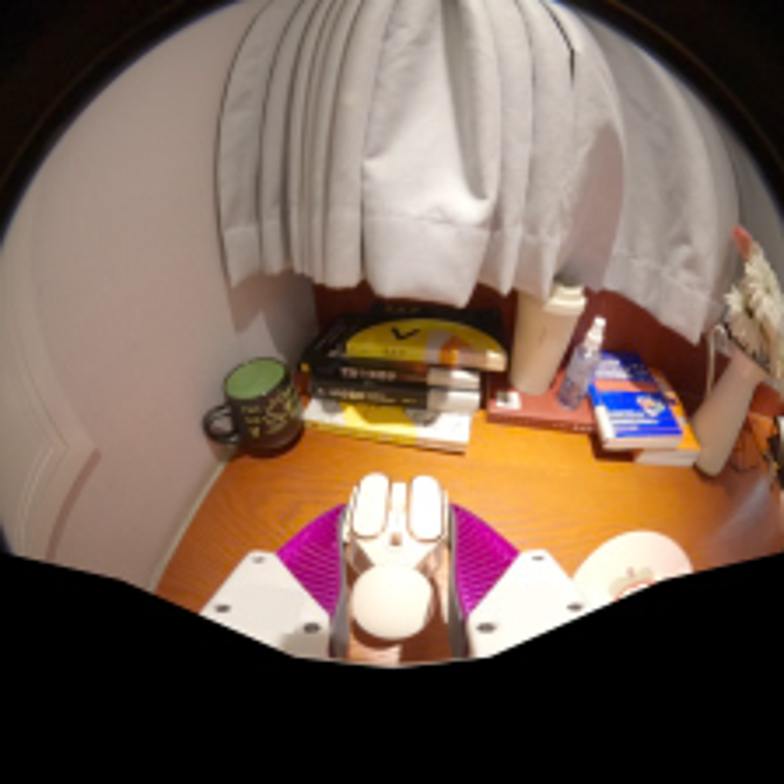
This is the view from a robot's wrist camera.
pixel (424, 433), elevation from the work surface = 1 inch.
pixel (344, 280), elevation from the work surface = 8 inches.
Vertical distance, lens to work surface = 11 inches.
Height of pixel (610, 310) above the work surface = 5 inches.
